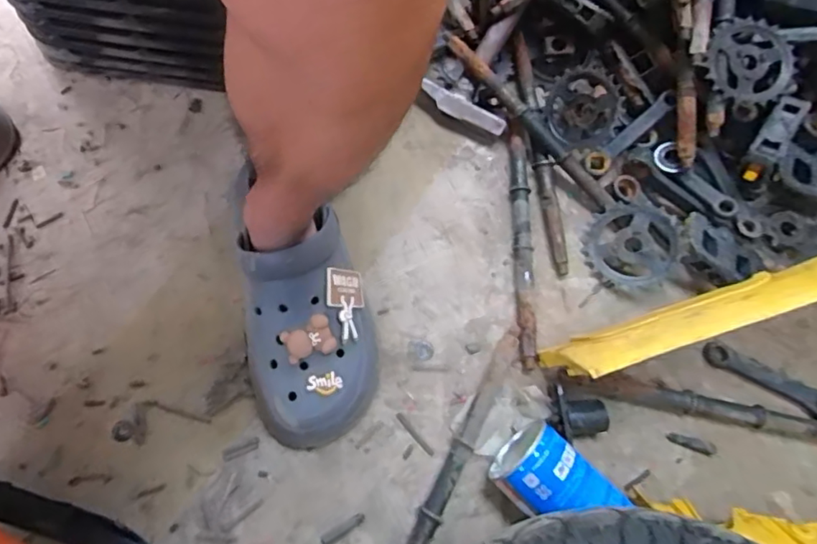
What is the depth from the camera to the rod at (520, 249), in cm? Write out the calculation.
Opposite edges: (517, 128), (527, 369)
Real size parallel to the image plane ≈ 24.0 cm
Apparent size = √((527 − 517)² + (369 − 128)²) = 241 px
Focal length ≈ 570 px
Distance = focal length × real size / apparent size = 570 × 24.0 / 241 = 56.8 cm
